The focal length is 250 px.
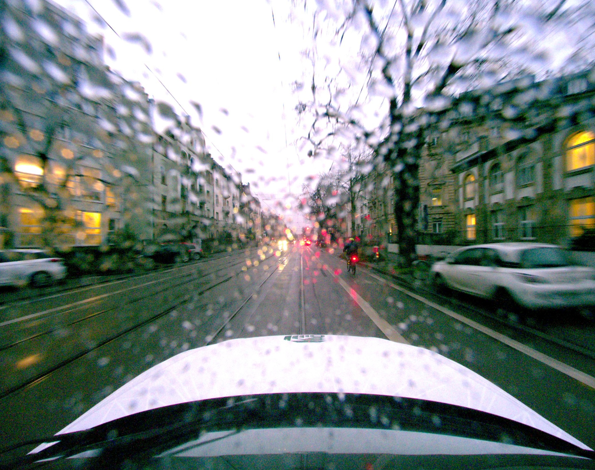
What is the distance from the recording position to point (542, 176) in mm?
15358

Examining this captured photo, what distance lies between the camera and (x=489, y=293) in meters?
5.49

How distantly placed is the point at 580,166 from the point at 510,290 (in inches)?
579

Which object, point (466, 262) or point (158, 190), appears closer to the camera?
point (466, 262)

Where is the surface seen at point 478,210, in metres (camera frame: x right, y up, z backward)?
(15.21, 2.04, -21.03)

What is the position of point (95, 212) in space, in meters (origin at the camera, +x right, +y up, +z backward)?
(-17.46, 1.86, -21.97)

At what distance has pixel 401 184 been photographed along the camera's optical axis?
37.7 feet

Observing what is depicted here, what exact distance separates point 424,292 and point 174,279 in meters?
9.66

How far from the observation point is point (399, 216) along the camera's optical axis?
38.1 ft

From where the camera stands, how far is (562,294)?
15.0 ft

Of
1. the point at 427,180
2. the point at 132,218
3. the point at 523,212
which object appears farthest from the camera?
the point at 427,180

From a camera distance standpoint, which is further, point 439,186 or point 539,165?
point 439,186

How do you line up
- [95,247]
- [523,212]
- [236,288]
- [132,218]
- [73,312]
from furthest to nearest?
[132,218]
[95,247]
[523,212]
[236,288]
[73,312]

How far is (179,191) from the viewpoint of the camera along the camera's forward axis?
34926 mm

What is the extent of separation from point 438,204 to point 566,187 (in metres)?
19.0

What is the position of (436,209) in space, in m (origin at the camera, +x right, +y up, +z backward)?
(18.15, 3.28, -32.68)

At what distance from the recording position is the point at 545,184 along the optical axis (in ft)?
49.3

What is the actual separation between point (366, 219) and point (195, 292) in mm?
54260

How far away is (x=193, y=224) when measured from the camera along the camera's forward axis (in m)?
35.2

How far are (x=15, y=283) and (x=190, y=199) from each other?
100 feet

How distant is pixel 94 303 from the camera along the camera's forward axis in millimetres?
6627

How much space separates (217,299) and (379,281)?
5.96m

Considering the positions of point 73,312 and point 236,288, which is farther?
point 236,288
